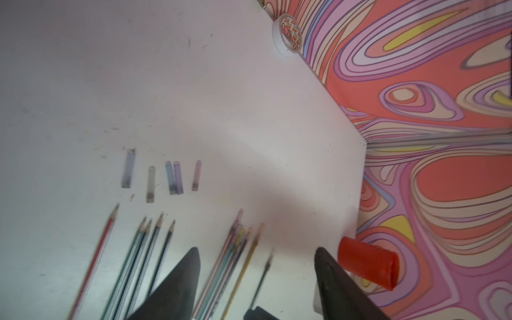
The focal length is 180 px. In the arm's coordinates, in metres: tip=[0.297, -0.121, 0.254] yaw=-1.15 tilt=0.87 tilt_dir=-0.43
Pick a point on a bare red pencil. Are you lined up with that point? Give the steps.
Bare red pencil: at (88, 276)
Where the gripper would land if it went straight down: (152, 199)
Offset right in the image ≈ -0.069 m
Offset up in the image ≈ -0.083 m
Image right, in the arm's axes = (cos(yaw), sin(yaw)) = (cos(-1.15), sin(-1.15)) = (0.408, -0.913)
Image up, in the arm's axes = (-sin(yaw), cos(yaw)) = (0.913, 0.408)
Move = offset right × image right + offset up × image up = -0.069 × (0.408, -0.913) + (-0.083) × (0.913, 0.408) = (-0.104, 0.029) m
Goal = tip + move = (0.297, -0.121) + (-0.104, 0.029) = (0.193, -0.092) m
Length of the move = √((-0.104)² + 0.029²) = 0.108 m
Lined up (within 0.02 m)? 0.108 ≥ 0.02, so no
